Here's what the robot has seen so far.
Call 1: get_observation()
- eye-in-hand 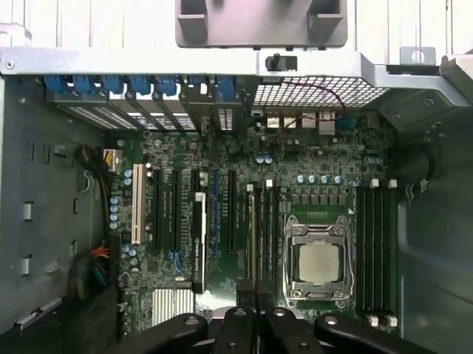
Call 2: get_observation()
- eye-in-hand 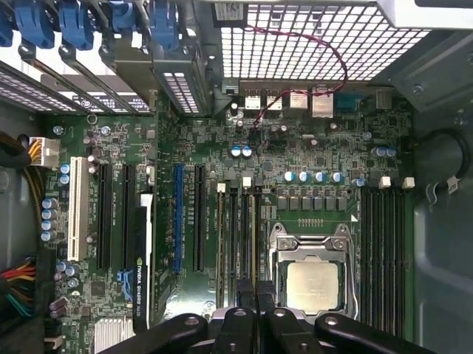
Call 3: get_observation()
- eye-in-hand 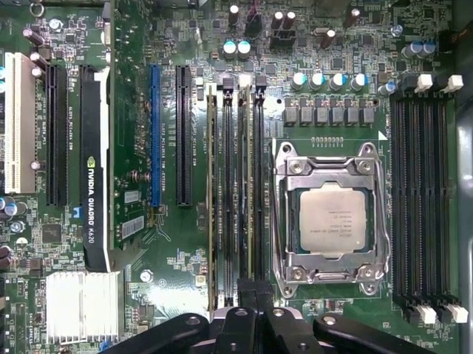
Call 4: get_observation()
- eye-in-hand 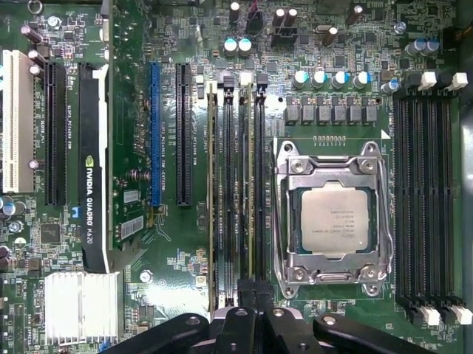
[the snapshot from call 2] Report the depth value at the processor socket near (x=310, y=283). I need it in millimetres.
245 millimeters

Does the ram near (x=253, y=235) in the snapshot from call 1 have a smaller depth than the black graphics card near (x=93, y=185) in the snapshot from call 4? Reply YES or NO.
NO

